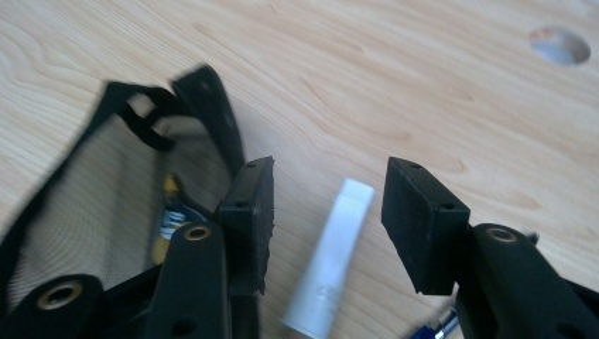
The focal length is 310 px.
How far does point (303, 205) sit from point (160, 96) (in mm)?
110

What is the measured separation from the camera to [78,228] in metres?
0.19

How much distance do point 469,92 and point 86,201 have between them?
0.954 feet

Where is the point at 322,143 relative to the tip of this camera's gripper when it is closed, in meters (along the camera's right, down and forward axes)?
(0.008, -0.025, 0.109)

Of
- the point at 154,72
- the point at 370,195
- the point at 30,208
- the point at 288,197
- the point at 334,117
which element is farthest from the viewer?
the point at 154,72

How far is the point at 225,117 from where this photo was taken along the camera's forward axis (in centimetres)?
16.4

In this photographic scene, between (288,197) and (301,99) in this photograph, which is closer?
(288,197)

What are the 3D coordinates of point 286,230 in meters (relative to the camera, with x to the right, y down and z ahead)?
(-0.008, 0.039, 0.192)

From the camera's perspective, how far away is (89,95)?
0.24 metres

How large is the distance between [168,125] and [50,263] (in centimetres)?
11.1

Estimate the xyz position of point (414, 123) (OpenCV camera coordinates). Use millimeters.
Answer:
(87, -34, 229)

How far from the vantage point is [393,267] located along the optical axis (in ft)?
0.59

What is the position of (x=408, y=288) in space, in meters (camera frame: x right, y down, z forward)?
(0.063, 0.069, 0.176)

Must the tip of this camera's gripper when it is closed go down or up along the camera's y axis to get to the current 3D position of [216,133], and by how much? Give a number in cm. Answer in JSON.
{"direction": "up", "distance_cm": 2.5}

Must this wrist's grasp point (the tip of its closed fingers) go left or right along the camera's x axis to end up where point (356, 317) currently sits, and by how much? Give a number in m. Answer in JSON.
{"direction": "right", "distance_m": 0.023}

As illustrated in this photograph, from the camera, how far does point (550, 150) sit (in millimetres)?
219

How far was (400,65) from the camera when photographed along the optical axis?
257 millimetres

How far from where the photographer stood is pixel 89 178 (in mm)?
208

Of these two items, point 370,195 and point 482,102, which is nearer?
point 370,195

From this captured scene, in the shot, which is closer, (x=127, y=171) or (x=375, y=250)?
(x=375, y=250)

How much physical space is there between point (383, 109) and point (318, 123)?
0.171 ft

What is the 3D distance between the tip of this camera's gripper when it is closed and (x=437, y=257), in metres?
0.05

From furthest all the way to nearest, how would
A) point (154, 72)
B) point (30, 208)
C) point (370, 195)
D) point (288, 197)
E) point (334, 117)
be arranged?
point (154, 72)
point (334, 117)
point (288, 197)
point (370, 195)
point (30, 208)

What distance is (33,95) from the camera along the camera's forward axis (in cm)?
24.3

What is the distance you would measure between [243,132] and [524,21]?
278mm

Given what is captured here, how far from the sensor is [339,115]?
23.3cm

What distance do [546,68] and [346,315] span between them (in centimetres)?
26.0
